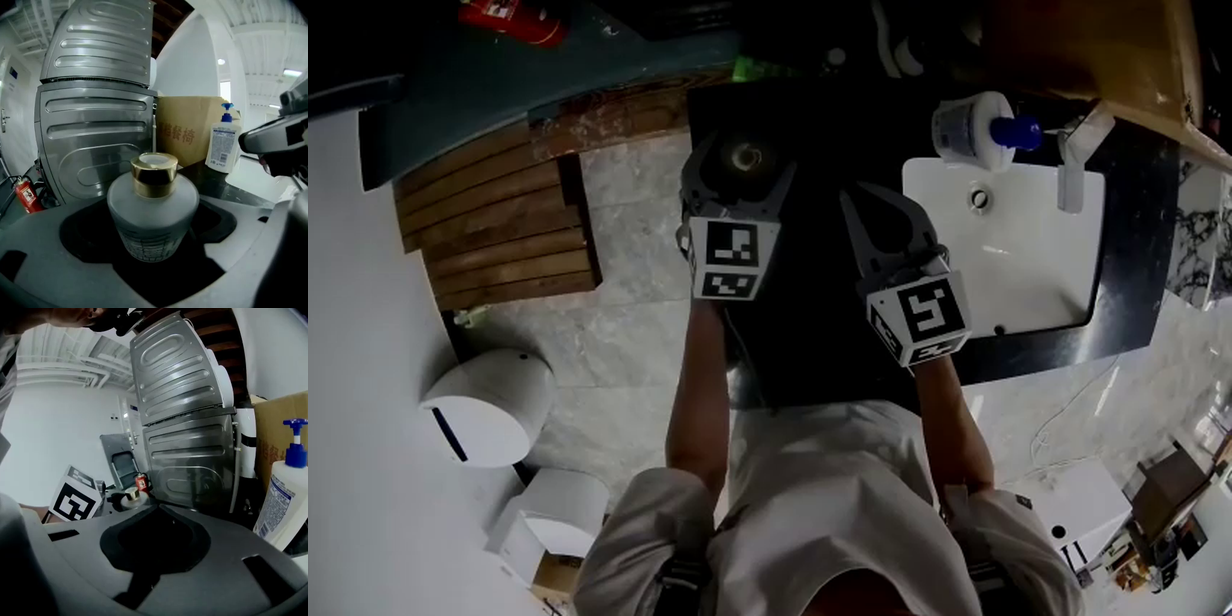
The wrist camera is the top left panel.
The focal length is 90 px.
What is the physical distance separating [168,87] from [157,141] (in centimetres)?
103.8

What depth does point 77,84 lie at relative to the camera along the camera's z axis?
208 millimetres

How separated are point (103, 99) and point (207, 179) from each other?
0.433 meters

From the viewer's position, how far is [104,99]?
28.6cm

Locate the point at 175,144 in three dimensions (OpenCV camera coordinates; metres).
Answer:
(0.141, -0.065, 0.587)

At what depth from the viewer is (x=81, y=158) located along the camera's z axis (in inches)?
11.57

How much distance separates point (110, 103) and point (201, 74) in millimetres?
1131

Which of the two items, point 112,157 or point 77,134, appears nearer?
point 77,134

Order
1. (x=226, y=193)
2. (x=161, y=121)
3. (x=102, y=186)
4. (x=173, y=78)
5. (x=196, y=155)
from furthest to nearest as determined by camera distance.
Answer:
1. (x=173, y=78)
2. (x=161, y=121)
3. (x=196, y=155)
4. (x=102, y=186)
5. (x=226, y=193)

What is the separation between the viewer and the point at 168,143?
0.638 metres

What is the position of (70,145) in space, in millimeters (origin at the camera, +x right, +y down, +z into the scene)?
(-303, -29, 259)

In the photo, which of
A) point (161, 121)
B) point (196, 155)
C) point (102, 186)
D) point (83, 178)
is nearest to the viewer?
point (83, 178)

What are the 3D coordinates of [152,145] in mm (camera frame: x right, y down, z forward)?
(-8, -47, 486)

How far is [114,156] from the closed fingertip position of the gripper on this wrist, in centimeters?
32.1

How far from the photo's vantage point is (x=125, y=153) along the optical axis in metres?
0.403

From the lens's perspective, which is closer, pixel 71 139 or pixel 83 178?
pixel 71 139

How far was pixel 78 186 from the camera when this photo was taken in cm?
30.5

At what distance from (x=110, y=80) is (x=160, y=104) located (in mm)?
438

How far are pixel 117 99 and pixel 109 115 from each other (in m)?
0.071

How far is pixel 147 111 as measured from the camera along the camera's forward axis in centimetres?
41.0

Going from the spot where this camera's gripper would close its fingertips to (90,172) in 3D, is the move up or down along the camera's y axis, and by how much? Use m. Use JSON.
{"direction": "down", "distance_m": 0.028}

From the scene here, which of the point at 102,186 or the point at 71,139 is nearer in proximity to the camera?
the point at 71,139

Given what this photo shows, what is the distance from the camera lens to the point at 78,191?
1.005 ft

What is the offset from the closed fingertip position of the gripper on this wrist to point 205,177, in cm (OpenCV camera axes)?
(13.6, 1.3, 11.5)

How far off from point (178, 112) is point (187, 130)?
0.124m

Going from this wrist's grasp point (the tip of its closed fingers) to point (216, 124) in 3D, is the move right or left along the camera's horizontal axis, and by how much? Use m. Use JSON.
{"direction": "right", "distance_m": 0.175}

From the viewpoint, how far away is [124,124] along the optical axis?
36.6 cm
